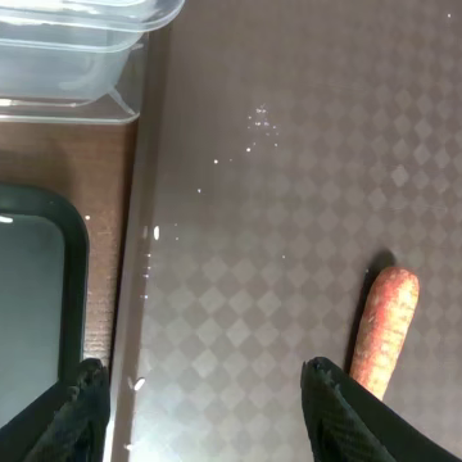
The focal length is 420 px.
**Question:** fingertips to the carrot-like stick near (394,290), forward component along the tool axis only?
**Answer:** 13.4 centimeters

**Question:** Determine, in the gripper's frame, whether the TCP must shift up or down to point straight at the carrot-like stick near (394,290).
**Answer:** down

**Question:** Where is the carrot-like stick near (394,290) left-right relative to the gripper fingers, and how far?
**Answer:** 11.4 centimeters right

